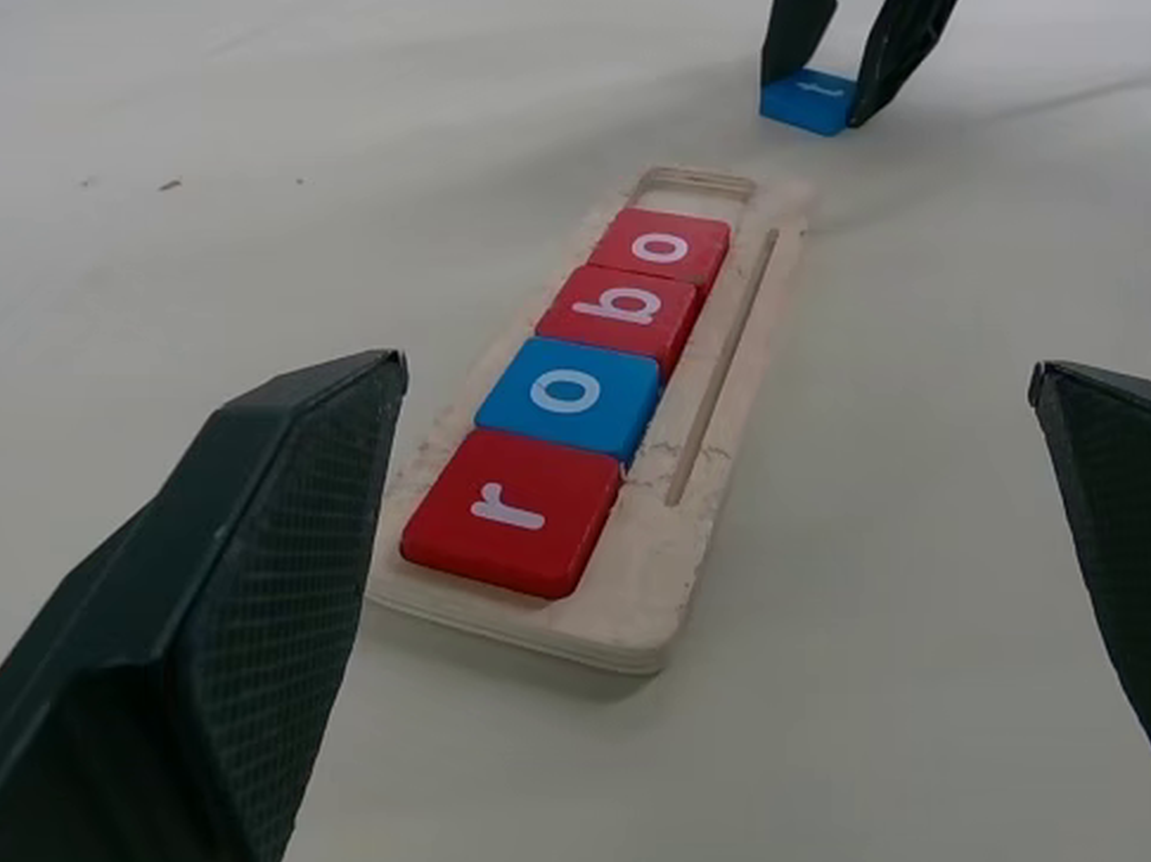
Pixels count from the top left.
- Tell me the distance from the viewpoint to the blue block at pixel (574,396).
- 197 mm
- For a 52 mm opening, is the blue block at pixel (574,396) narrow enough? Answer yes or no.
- yes
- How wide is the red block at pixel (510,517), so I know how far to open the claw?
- 34 mm
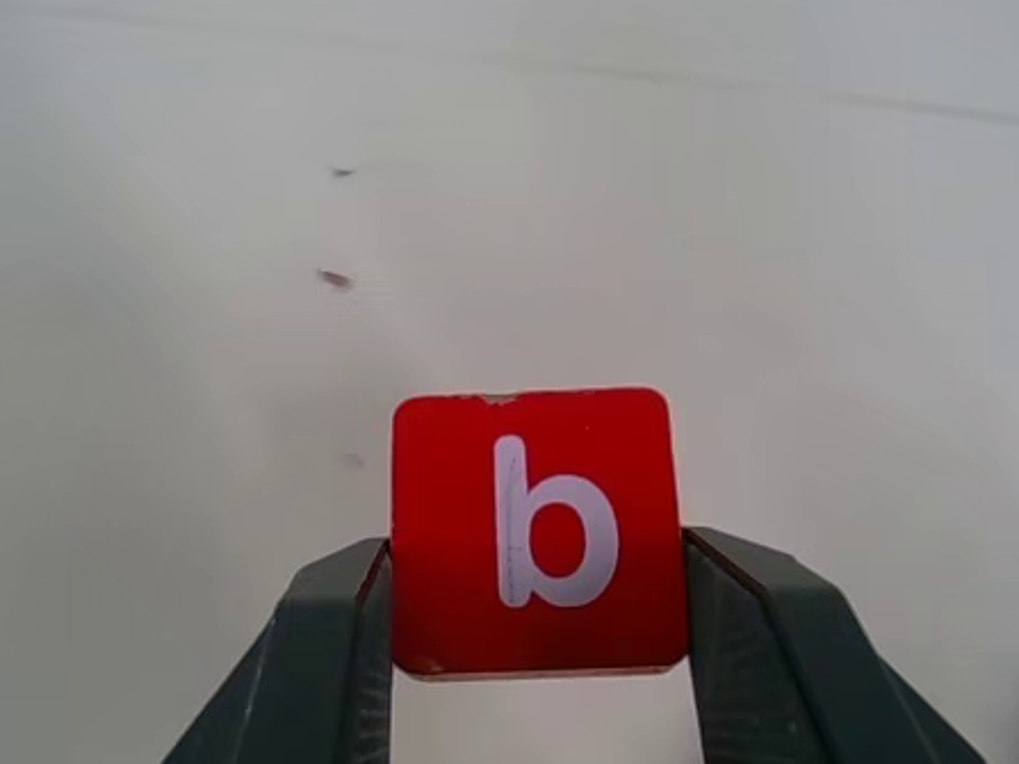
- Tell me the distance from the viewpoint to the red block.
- 98 mm
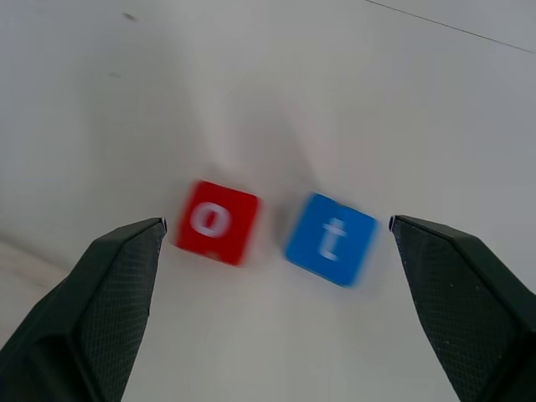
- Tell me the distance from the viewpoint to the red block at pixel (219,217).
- 141 mm
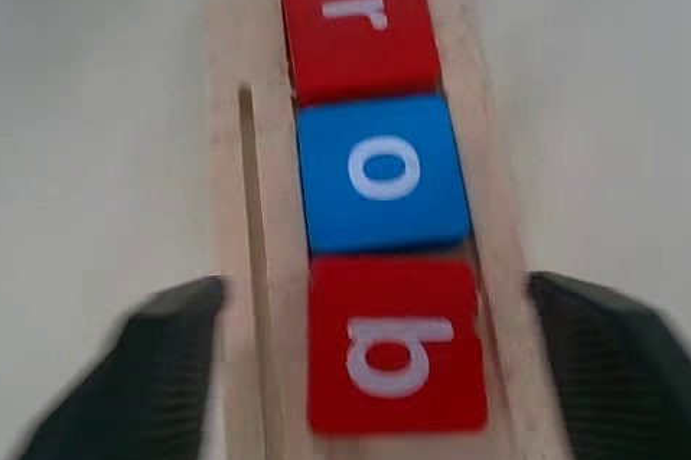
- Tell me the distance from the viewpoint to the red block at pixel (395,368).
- 101 mm
